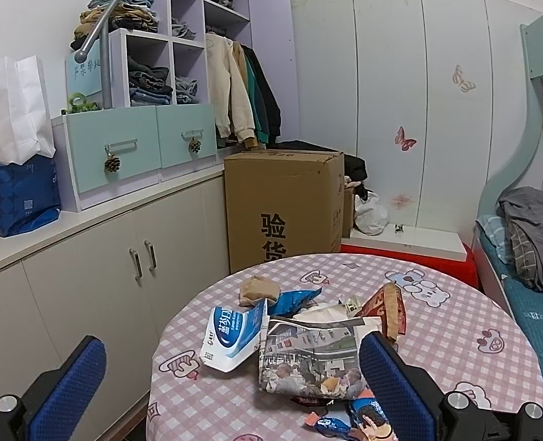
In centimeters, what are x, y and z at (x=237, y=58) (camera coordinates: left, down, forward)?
(14.5, -80.7, 140.7)

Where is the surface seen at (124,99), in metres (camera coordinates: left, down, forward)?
(0.479, -0.418, 0.918)

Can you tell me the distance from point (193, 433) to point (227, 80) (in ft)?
4.585

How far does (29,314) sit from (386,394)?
2.610ft

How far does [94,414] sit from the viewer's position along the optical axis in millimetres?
744

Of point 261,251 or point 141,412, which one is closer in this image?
point 141,412

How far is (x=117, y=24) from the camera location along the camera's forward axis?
852 mm

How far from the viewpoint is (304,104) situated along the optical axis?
1.777m

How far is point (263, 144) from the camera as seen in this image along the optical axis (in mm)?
1522

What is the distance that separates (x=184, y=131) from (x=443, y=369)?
3.874ft

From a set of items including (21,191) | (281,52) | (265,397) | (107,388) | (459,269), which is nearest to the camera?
(265,397)

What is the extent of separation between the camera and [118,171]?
93.0cm

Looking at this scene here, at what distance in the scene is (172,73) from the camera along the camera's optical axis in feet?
3.660

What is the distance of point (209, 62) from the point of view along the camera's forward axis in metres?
1.319

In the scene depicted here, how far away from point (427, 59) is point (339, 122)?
663 millimetres

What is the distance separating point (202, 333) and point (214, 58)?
1298 mm

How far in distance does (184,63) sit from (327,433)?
4.899ft

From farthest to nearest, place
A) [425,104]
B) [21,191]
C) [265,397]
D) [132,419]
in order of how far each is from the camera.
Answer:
[425,104]
[132,419]
[21,191]
[265,397]

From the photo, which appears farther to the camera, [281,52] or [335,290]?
[281,52]

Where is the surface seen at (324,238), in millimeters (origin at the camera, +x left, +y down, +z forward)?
(-210, 70, 1232)

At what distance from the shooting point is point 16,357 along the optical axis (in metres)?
0.514

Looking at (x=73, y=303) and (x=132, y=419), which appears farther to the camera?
(x=132, y=419)

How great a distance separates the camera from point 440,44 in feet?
4.480
